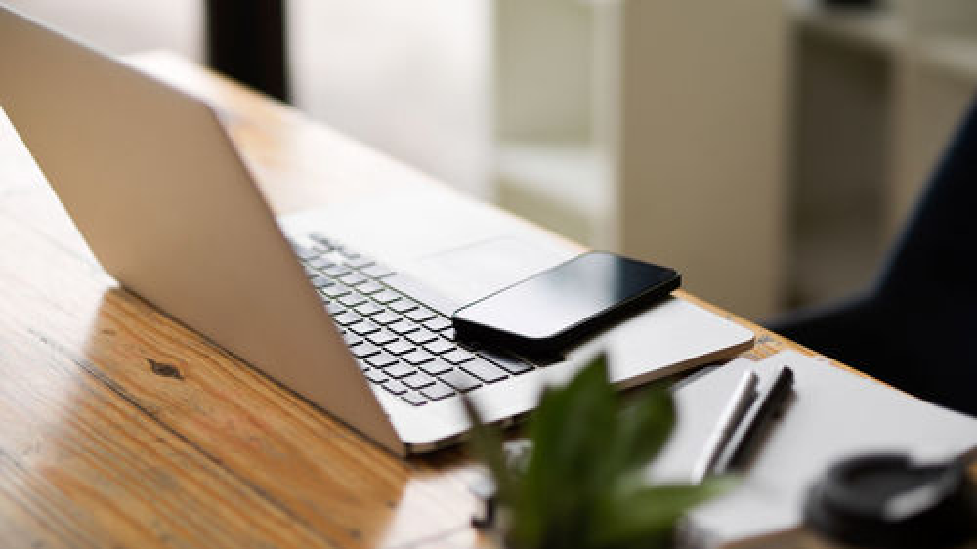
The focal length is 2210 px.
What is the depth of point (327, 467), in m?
1.269
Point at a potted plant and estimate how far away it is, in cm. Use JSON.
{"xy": [589, 469], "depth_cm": 106.4}
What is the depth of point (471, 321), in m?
1.388
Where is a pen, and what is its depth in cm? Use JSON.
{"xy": [725, 424], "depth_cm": 125.1}
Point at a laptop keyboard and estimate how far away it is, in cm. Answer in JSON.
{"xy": [397, 329], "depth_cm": 141.8}
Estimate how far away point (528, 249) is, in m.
1.568
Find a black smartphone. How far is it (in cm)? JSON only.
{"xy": [563, 303], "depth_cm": 141.3}
